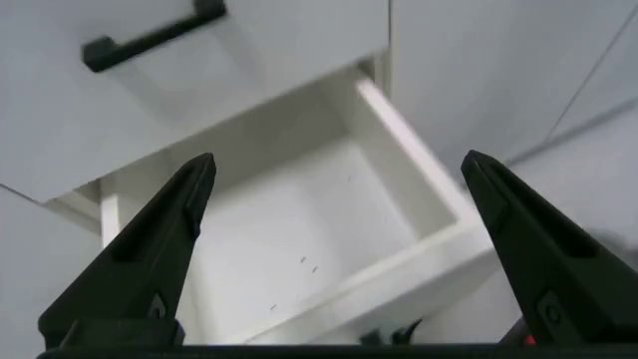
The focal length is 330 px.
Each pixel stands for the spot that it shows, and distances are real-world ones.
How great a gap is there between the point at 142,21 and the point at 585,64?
598 mm

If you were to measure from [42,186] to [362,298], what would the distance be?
0.312 meters

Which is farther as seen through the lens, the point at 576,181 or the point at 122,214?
the point at 576,181

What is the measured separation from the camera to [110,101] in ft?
0.884

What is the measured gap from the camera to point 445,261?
274 millimetres

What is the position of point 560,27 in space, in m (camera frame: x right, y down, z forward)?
(0.305, -0.200, 0.408)

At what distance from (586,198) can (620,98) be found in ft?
0.846

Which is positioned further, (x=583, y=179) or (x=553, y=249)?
(x=583, y=179)

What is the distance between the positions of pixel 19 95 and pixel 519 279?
33.2cm

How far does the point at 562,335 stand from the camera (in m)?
0.079

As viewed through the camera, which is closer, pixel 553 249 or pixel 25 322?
pixel 553 249

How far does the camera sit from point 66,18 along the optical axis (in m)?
0.218

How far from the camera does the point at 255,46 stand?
28.1 cm

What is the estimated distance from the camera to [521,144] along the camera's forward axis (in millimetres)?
618

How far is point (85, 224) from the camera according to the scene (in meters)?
0.359

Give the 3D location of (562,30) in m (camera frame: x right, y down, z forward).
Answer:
(0.312, -0.199, 0.413)

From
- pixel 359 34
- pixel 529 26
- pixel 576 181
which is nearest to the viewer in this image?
pixel 359 34

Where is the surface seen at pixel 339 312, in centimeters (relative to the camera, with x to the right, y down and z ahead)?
(1.7, 10.5, 27.1)

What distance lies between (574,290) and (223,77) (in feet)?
0.941

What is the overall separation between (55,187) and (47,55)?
138mm

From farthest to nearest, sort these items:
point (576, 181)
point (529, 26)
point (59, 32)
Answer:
point (576, 181), point (529, 26), point (59, 32)

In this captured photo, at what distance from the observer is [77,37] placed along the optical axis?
0.747 ft

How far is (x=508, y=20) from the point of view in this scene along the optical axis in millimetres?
367
